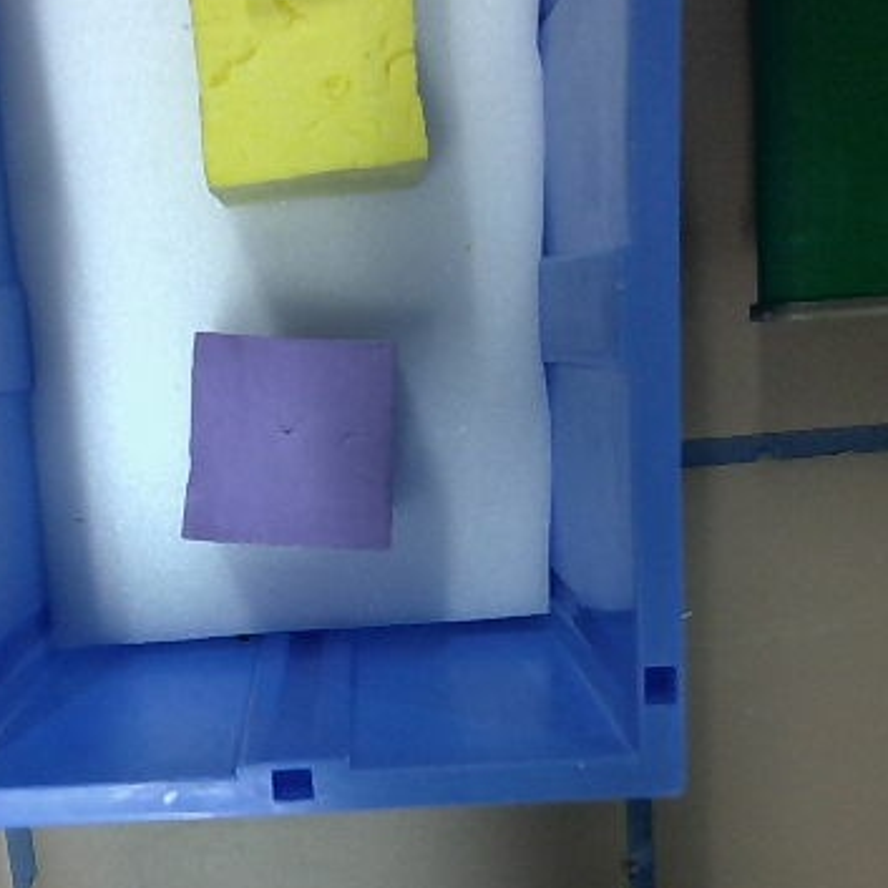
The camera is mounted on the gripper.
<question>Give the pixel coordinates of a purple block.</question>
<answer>290,438</answer>
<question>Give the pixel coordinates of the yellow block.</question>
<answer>305,74</answer>
